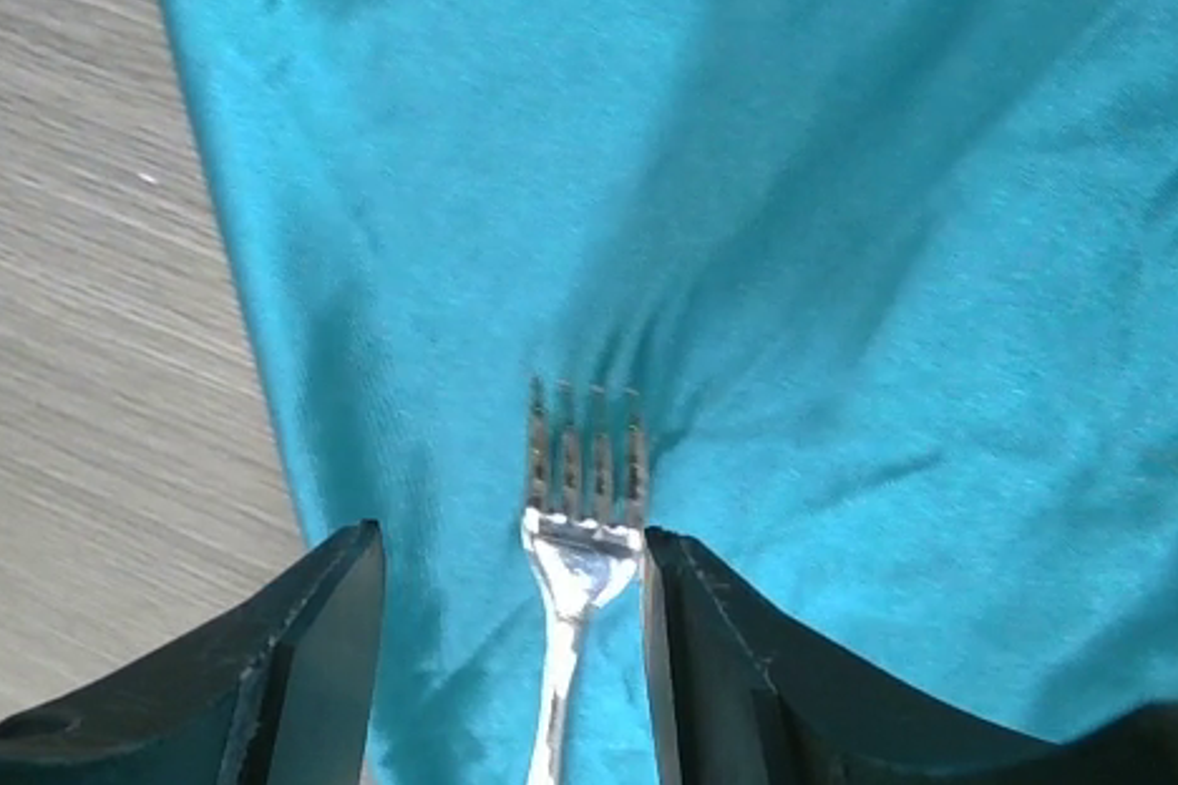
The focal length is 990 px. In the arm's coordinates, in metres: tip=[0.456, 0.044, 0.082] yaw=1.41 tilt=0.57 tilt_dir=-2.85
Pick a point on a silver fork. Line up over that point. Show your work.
Silver fork: pixel (582, 552)
Going straight down, the gripper lands at: (604, 415)
Error right in the picture ≈ -0.002 m
Error up in the picture ≈ -0.030 m
Picture right, in the arm's axes = (cos(yaw), sin(yaw)) = (cos(1.41), sin(1.41)) = (0.160, 0.987)
Picture up, in the arm's axes = (-sin(yaw), cos(yaw)) = (-0.987, 0.160)
Move = error right * picture right + error up * picture up = -0.002 * (0.160, 0.987) + (-0.030) * (-0.987, 0.160) = (0.029, -0.007) m
Goal = tip + move = (0.456, 0.044) + (0.029, -0.007) = (0.485, 0.037) m
Length of the move = sqrt(0.029^2 + (-0.007)^2) = 0.030 m
Lined up to begin with (within 0.02 m)? 0.030 >= 0.02, so no
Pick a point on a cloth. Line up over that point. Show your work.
Cloth: pixel (907, 154)
Going straight down, the gripper lands at: (604, 415)
Error right in the picture ≈ 0.054 m
Error up in the picture ≈ 0.055 m
Picture right, in the arm's axes = (cos(yaw), sin(yaw)) = (cos(1.41), sin(1.41)) = (0.160, 0.987)
Picture up, in the arm's axes = (-sin(yaw), cos(yaw)) = (-0.987, 0.160)
Move = error right * picture right + error up * picture up = 0.054 * (0.160, 0.987) + 0.055 * (-0.987, 0.160) = (-0.046, 0.062) m
Goal = tip + move = (0.456, 0.044) + (-0.046, 0.062) = (0.410, 0.106) m
Length of the move = sqrt((-0.046)^2 + 0.062^2) = 0.077 m
Lined up to begin with (within 0.02 m)? 0.077 >= 0.02, so no
